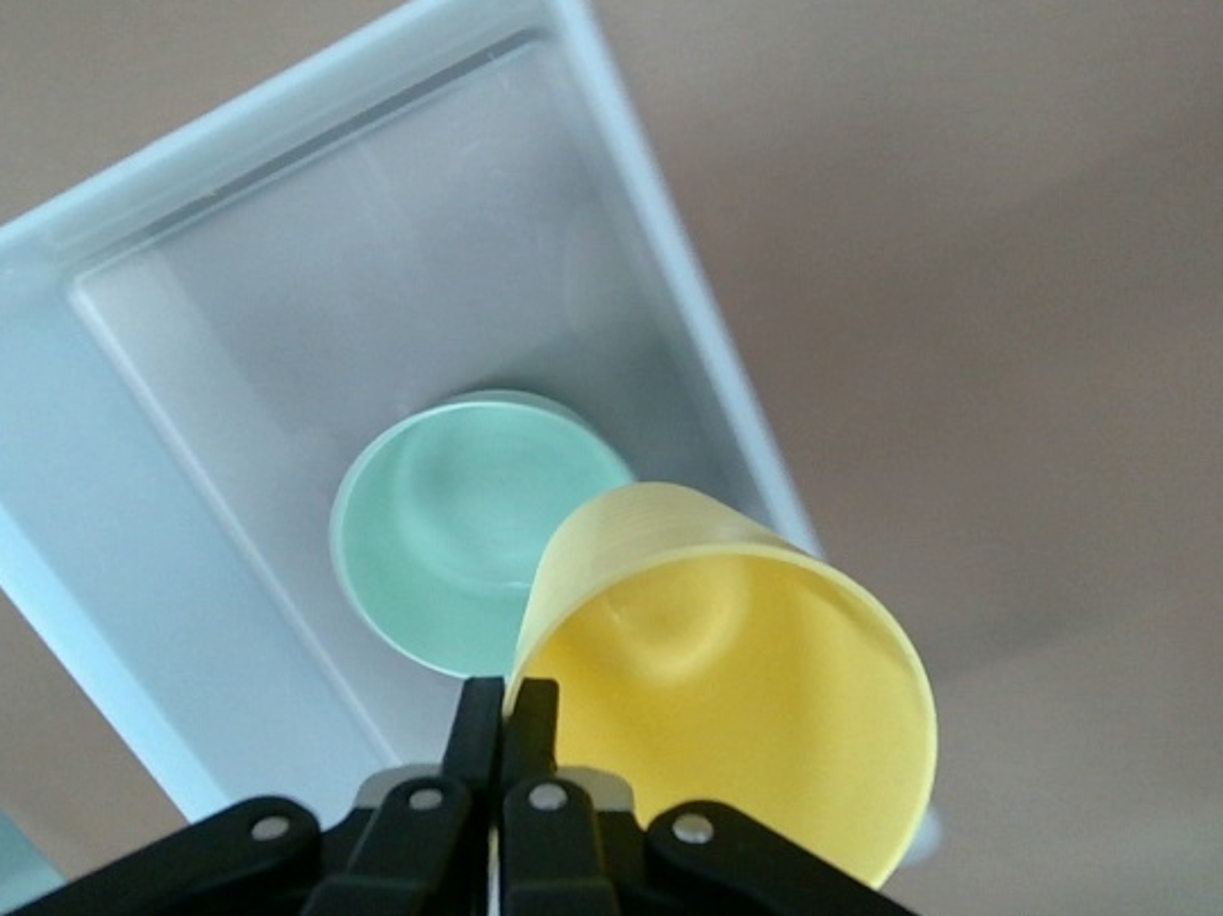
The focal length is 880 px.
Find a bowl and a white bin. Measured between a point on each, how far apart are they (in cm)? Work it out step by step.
Bowl: at (455, 535), depth ≈ 38.5 cm
White bin: at (171, 273), depth ≈ 35.2 cm
Gap across the image ≈ 15.5 cm
Depth gap = 38.5 - 35.2 = 3.3 cm
Total distance = sqrt(gap across the image^2 + depth gap^2) = sqrt(15.5^2 + 3.3^2) = 15.8 cm
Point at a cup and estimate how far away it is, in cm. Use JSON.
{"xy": [728, 696], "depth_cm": 21.5}
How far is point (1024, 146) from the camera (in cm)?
32.5
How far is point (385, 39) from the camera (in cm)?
31.4
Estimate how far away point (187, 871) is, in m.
0.10
